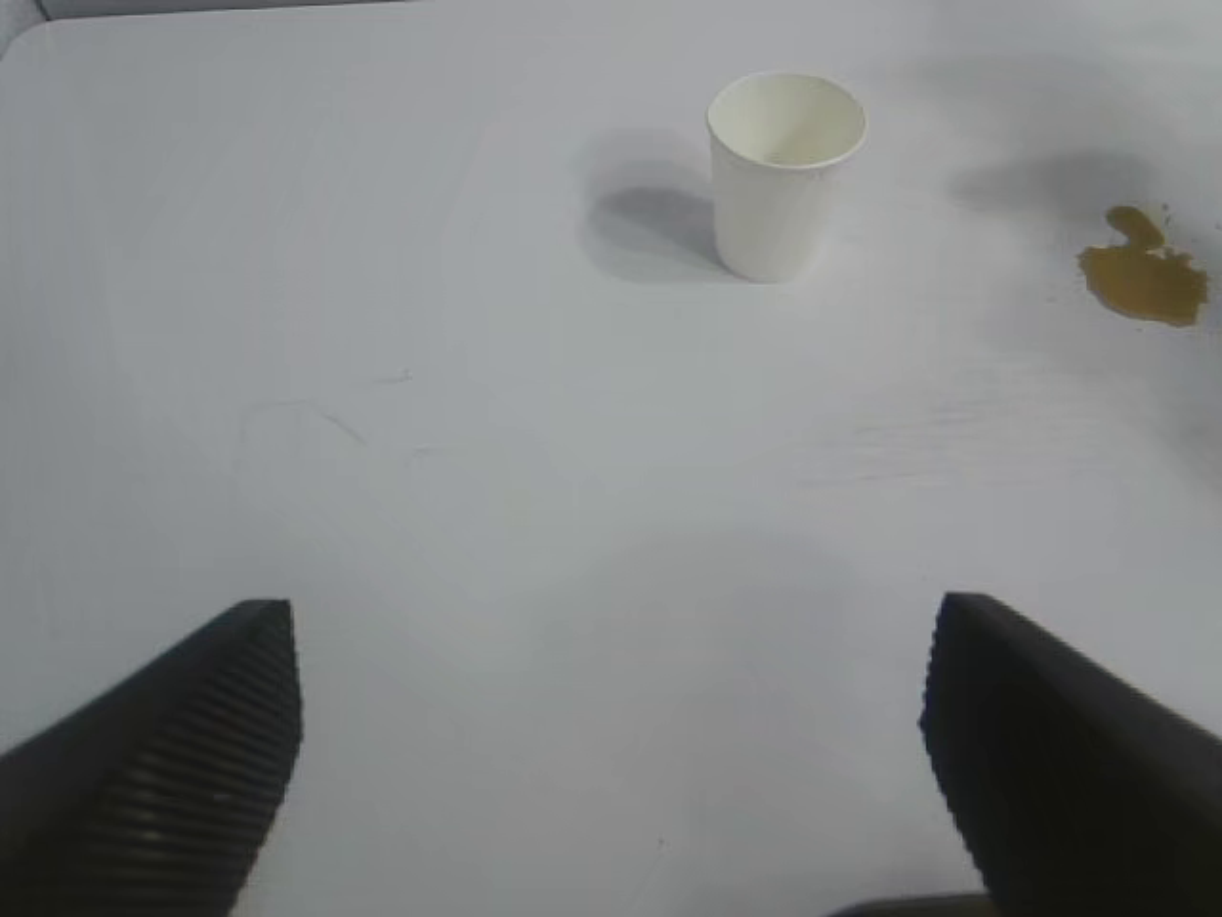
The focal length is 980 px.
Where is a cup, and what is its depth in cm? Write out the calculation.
Location: (783, 128)
Edges: (725, 262), (808, 75)
Size in pixels = √((808 − 725)² + (262 − 75)²) = 205 px
Actual size ≈ 9.5 cm
Distance from the camera = focal length × actual size / size in pixels = 980 × 9.5 / 205 = 45.4 cm
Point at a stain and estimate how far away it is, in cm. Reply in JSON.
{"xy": [1148, 281], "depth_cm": 49.2}
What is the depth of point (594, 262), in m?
0.500
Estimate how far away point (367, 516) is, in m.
0.408
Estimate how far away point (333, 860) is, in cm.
32.8
